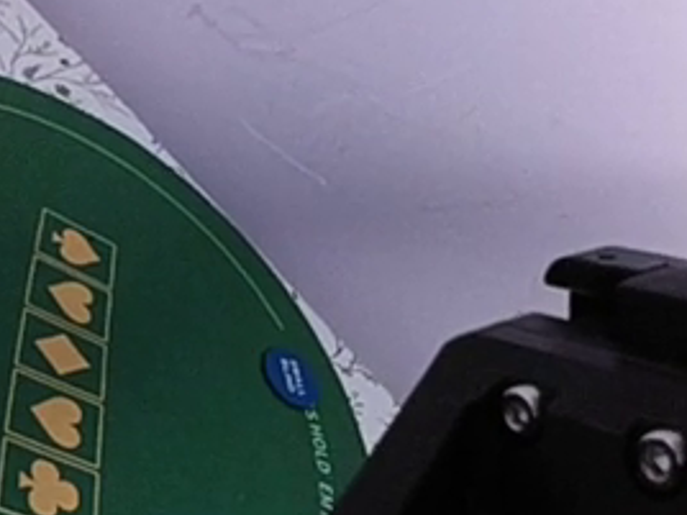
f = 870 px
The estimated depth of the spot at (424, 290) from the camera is 28.6 in.
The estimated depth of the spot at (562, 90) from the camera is 25.3 in.
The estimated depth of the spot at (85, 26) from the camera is 29.7 in.
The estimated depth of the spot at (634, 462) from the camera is 3.8 in.
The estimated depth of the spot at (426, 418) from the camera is 4.2 in.
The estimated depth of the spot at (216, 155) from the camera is 29.6 in.
